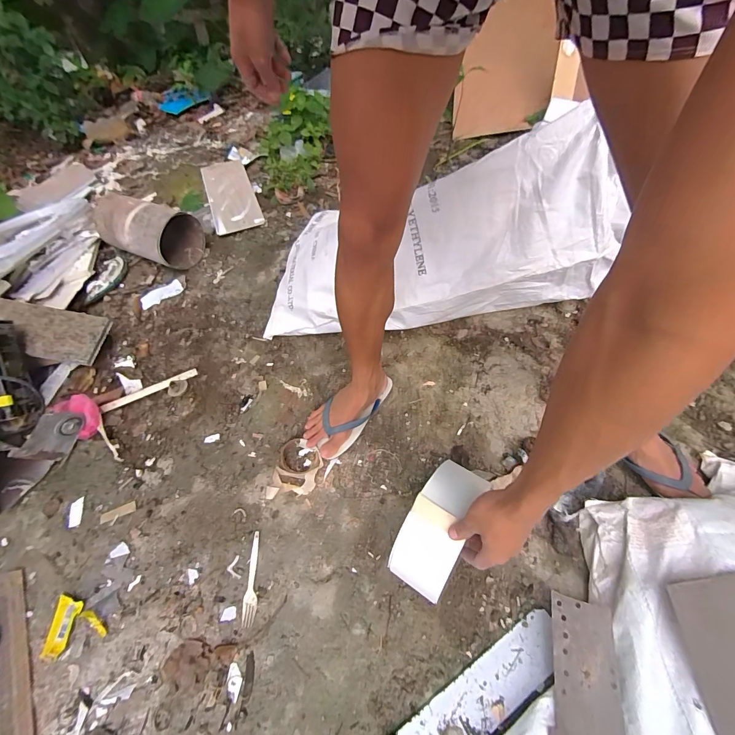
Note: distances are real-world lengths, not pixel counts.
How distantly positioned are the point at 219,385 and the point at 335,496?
0.452 metres

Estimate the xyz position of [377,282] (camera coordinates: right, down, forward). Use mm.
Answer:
(16, -134, 562)

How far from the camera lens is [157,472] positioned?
2.657 feet

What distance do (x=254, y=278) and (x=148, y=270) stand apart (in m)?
0.445

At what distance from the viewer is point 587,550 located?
0.624 m

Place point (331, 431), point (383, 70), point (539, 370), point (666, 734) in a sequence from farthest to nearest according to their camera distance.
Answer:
point (539, 370) → point (331, 431) → point (666, 734) → point (383, 70)

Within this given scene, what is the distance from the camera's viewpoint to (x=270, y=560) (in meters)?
0.678

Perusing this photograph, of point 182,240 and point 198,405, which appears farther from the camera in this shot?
point 182,240

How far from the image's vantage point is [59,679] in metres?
0.624

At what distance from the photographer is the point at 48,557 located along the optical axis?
0.730 m

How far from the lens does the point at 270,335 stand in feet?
3.394

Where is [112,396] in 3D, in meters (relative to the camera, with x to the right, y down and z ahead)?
(-0.679, 0.078, 0.943)

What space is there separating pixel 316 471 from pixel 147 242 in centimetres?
98.6

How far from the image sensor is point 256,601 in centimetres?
64.8

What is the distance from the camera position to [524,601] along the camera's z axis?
62.2 cm

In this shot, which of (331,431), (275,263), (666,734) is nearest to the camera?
(666,734)

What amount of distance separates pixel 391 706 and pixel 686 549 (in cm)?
51.5

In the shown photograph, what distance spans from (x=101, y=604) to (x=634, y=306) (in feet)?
3.076

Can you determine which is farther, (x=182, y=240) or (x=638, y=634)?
(x=182, y=240)

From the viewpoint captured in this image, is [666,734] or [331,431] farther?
[331,431]

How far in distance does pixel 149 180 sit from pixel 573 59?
201.3cm

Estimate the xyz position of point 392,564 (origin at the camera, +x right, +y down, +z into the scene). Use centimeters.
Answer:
(3.8, 30.4, 54.7)

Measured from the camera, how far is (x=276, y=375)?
0.952m
